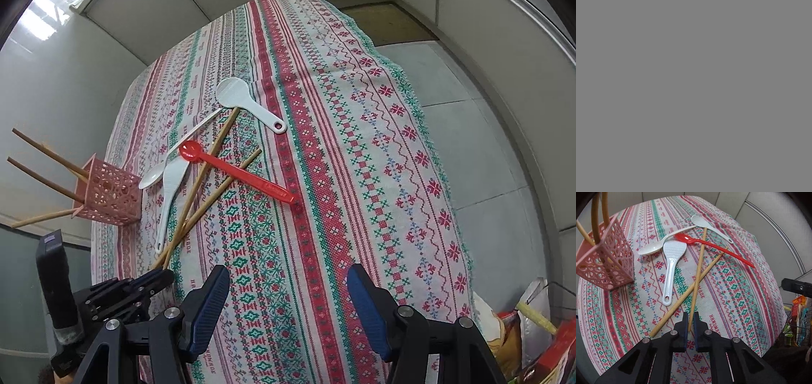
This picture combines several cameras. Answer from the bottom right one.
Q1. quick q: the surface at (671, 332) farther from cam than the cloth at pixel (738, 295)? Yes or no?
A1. no

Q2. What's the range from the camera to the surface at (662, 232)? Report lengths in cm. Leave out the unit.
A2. 17.7

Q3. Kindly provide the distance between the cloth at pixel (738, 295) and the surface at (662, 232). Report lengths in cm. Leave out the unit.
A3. 22.2

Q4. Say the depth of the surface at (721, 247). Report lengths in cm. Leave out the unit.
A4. 18.8

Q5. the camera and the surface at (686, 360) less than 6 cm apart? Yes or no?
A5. no

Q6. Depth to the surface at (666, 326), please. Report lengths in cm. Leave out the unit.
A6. 12.7

